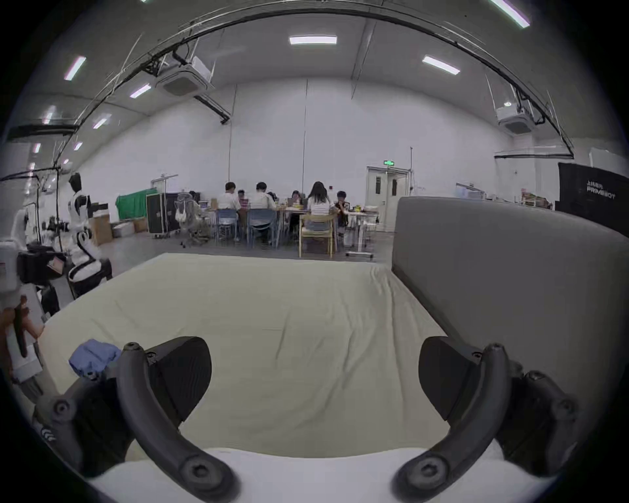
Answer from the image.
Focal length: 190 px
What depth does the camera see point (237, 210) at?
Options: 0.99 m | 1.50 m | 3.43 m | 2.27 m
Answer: 3.43 m
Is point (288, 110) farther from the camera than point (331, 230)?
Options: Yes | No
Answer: Yes
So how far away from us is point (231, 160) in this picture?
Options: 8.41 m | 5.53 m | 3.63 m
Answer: 5.53 m
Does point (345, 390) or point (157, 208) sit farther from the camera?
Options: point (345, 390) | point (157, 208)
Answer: point (157, 208)
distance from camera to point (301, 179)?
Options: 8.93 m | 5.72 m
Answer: 5.72 m
